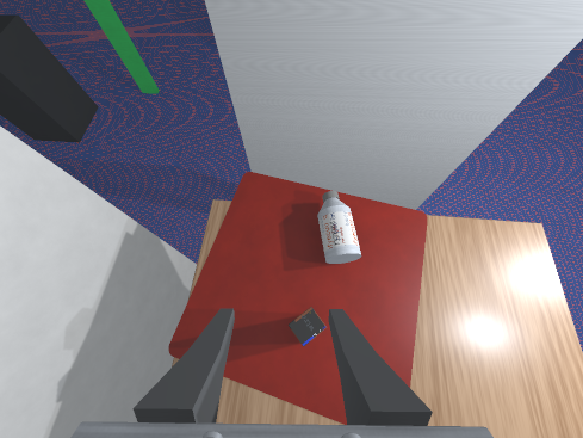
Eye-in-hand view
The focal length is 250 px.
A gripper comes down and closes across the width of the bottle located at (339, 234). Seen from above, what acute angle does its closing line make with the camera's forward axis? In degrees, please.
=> About 83 degrees.
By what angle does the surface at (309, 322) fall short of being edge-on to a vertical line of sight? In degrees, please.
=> About 90 degrees.
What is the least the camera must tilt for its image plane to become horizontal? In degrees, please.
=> About 25 degrees.
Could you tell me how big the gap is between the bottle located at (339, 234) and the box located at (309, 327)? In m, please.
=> About 0.091 m.
